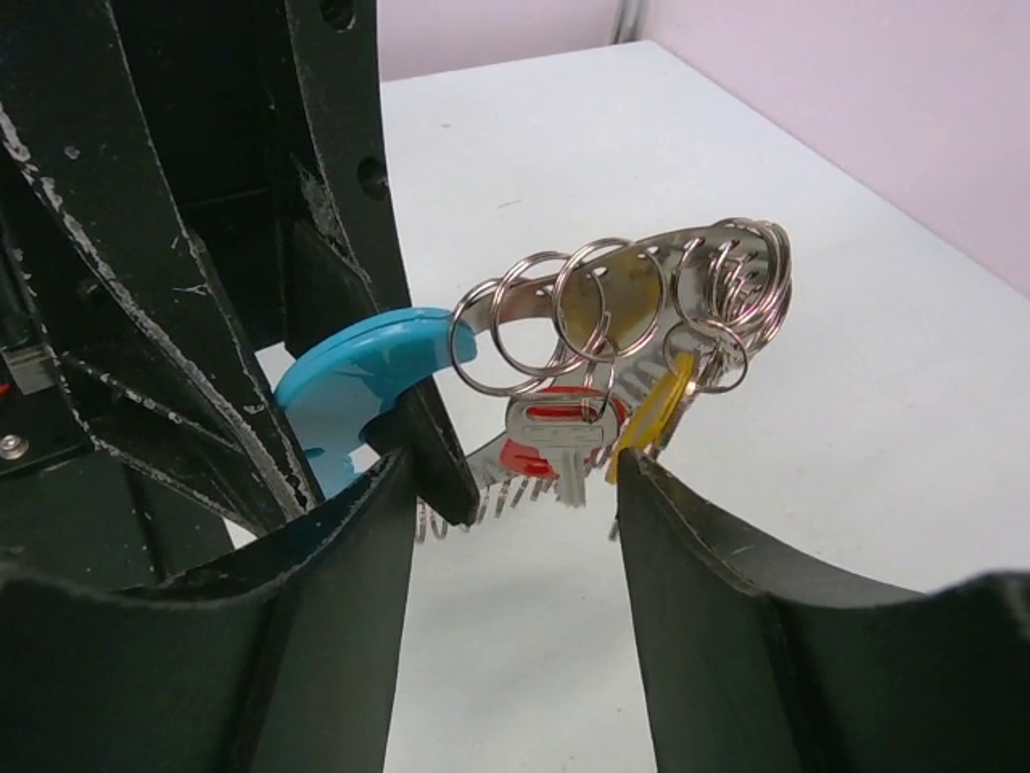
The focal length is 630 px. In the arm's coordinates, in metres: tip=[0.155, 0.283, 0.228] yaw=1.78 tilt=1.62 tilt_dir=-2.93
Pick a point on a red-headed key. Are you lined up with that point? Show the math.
Red-headed key: at (525, 461)
Going straight down, the gripper lands at: (517, 461)
Error right in the picture ≈ 0.002 m
Error up in the picture ≈ 0.002 m
Picture right, in the arm's axes = (cos(yaw), sin(yaw)) = (cos(1.78), sin(1.78)) = (-0.208, 0.978)
Picture up, in the arm's axes = (-sin(yaw), cos(yaw)) = (-0.978, -0.208)
Move = error right × picture right + error up × picture up = 0.002 × (-0.208, 0.978) + 0.002 × (-0.978, -0.208) = (-0.002, 0.002) m
Target = tip + move = (0.155, 0.283) + (-0.002, 0.002) = (0.153, 0.285) m
Length of the move = √((-0.002)² + 0.002²) = 0.003 m
Lined up (within 0.02 m)? 0.003 < 0.02, so yes
